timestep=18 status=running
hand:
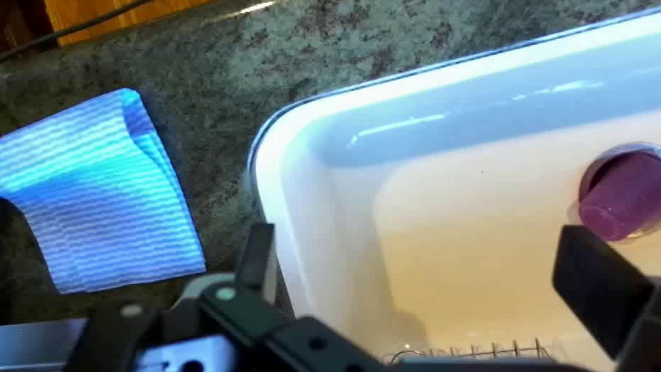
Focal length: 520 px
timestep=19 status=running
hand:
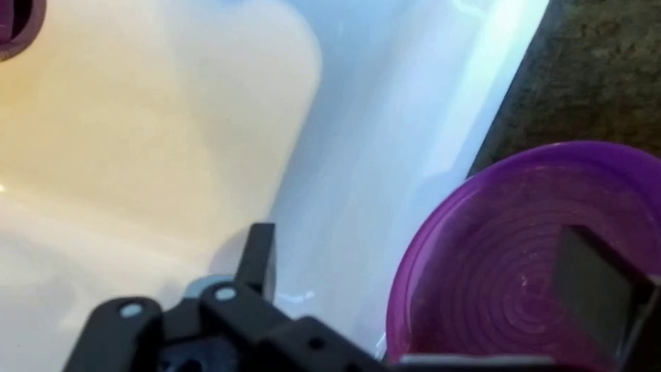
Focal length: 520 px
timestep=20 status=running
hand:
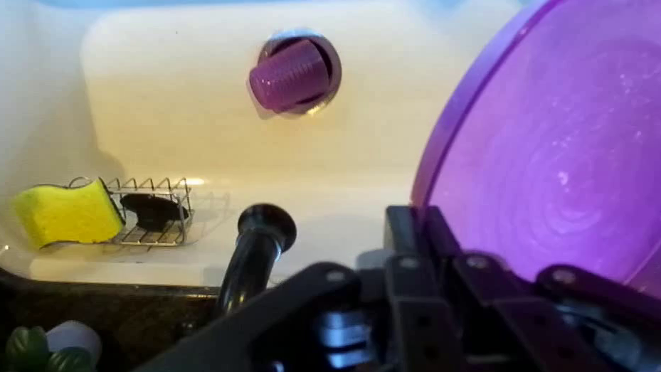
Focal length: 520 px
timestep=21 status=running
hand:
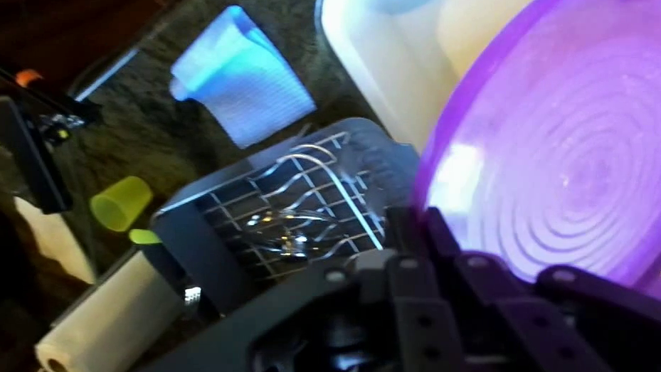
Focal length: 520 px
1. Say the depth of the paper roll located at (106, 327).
33.6in.
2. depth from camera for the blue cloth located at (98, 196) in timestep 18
It's 17.8in away.
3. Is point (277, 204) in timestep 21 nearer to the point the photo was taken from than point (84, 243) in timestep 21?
Yep
